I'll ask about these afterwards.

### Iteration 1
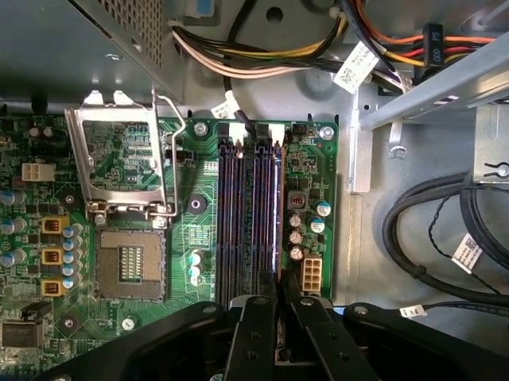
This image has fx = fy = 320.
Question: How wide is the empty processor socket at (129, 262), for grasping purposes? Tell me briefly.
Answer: Around 4.1 centimeters across.


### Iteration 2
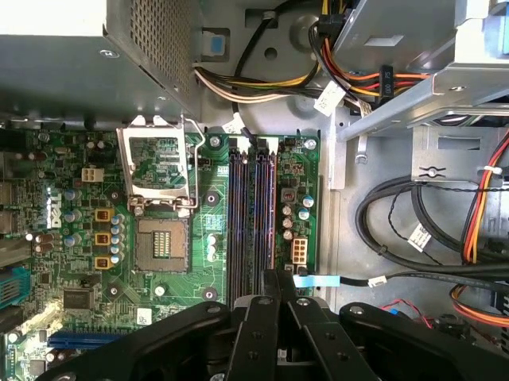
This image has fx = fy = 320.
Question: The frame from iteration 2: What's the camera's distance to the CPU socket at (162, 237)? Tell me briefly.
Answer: I'd estimate 24.0 centimeters.

